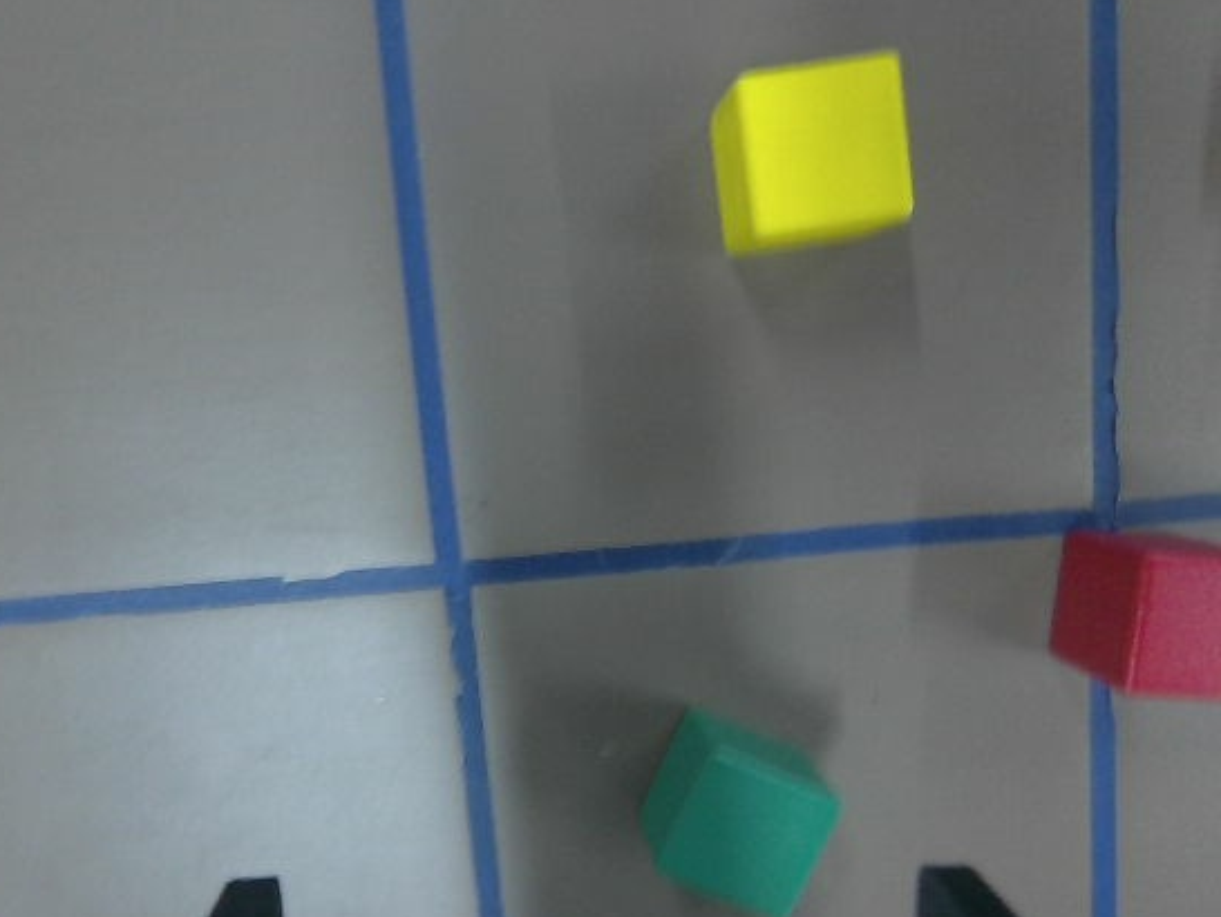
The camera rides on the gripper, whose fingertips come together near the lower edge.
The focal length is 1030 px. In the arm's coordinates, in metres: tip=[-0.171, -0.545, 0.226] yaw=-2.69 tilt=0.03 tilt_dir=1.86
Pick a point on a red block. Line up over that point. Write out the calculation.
Red block: pixel (1139, 596)
Where the gripper would land: (547, 594)
Gap right in the picture ≈ 0.194 m
Gap up in the picture ≈ 0.007 m
Picture right, in the arm's axes = (cos(yaw), sin(yaw)) = (cos(-2.69), sin(-2.69)) = (-0.900, -0.436)
Picture up, in the arm's axes = (-sin(yaw), cos(yaw)) = (0.436, -0.900)
Move = gap right × picture right + gap up × picture up = 0.194 × (-0.900, -0.436) + 0.007 × (0.436, -0.900) = (-0.172, -0.091) m
Target = tip + move = (-0.171, -0.545) + (-0.172, -0.091) = (-0.343, -0.636) m
Length of the move = √((-0.172)² + (-0.091)²) = 0.195 m
Already lined up (within 0.02 m)? 0.195 ≥ 0.02, so no
